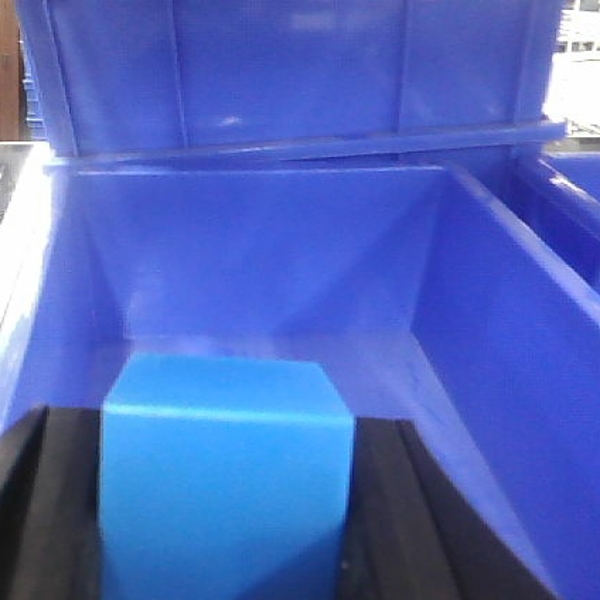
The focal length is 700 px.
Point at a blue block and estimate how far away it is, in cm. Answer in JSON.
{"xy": [227, 463], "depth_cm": 9.6}
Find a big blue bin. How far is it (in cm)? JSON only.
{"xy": [396, 276], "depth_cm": 63.3}
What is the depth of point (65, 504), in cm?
9.2
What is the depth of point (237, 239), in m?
0.608
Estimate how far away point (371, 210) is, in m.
0.602
